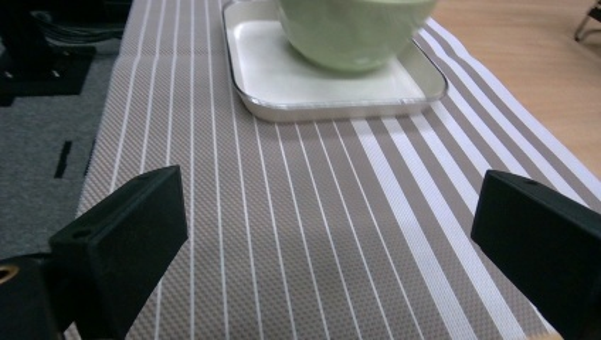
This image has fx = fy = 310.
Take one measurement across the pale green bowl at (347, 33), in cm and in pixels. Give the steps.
Actual size ≈ 8.6 cm
Edges: (287, 36), (411, 36)
Size in the image = 411 - 287 = 124 px
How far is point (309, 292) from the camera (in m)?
0.133
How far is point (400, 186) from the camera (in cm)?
17.7
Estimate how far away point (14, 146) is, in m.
0.901
